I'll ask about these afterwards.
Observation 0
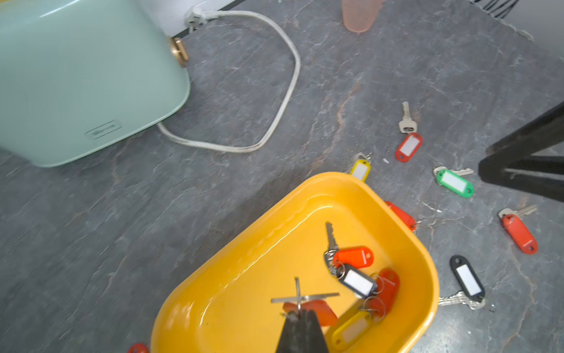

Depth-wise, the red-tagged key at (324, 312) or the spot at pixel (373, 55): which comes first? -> The red-tagged key at (324, 312).
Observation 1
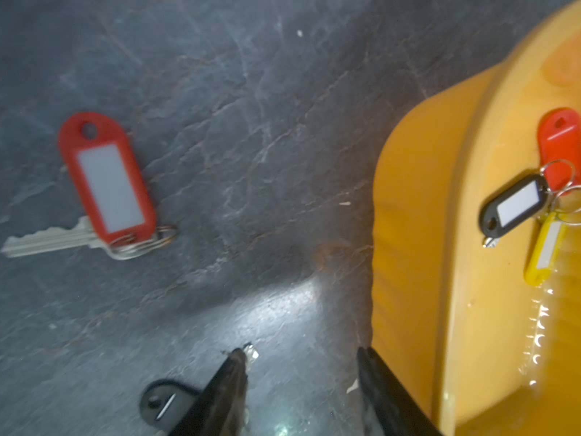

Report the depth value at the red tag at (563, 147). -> ~13.3 cm.
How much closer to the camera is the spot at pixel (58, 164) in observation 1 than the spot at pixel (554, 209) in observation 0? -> 17.4 cm.
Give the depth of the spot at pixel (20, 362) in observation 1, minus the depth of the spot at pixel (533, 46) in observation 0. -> -26.1 cm.
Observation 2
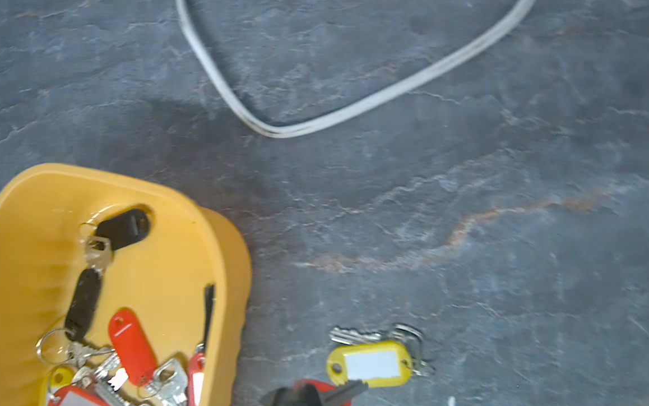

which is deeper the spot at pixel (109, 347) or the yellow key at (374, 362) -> The spot at pixel (109, 347).
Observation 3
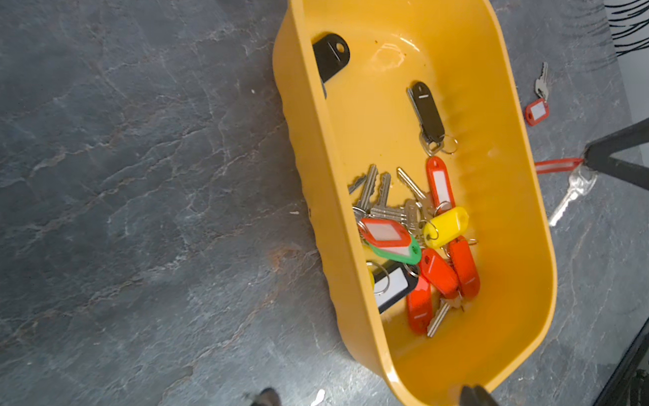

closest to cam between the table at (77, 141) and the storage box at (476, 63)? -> The table.
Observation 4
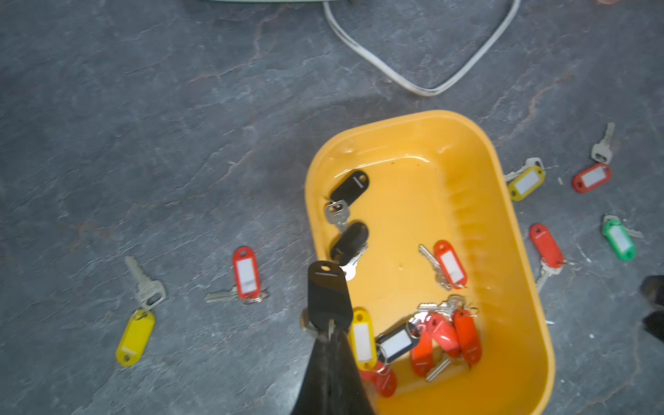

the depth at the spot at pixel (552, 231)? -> ~26.5 cm.
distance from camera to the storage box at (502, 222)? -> ~20.4 cm.
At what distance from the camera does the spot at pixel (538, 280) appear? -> ~25.8 cm.
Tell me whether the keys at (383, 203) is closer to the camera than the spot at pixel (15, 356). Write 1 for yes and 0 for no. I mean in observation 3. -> 0
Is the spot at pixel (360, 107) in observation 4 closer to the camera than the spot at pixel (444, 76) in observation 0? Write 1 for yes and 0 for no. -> 1
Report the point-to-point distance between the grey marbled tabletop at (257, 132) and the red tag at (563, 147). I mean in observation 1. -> ~17.4 cm.
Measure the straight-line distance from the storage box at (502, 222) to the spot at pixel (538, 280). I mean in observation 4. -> ~11.6 cm.
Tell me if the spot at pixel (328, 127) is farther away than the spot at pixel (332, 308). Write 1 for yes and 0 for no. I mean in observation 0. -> 1
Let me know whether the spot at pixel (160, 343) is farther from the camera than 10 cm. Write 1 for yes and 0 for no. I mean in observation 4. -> 1
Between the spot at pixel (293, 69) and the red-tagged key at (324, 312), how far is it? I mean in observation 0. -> ~33.4 cm.
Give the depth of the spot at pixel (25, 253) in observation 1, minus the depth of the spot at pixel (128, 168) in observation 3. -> -7.8 cm.
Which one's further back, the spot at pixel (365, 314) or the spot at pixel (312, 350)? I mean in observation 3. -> The spot at pixel (312, 350).
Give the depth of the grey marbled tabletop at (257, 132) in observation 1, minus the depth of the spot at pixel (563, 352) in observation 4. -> -14.7 cm.
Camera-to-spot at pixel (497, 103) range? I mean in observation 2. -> ~21.9 cm.
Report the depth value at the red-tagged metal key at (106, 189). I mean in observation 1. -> ~9.7 cm.
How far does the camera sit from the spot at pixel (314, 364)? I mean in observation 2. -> ~23.3 cm.
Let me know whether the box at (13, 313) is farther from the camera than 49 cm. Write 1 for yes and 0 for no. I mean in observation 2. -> 0
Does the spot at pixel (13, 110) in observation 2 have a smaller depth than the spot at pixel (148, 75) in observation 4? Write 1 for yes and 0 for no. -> 0
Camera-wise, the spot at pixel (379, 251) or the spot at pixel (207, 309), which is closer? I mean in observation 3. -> The spot at pixel (207, 309).
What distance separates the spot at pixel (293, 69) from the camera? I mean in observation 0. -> ~38.7 cm.
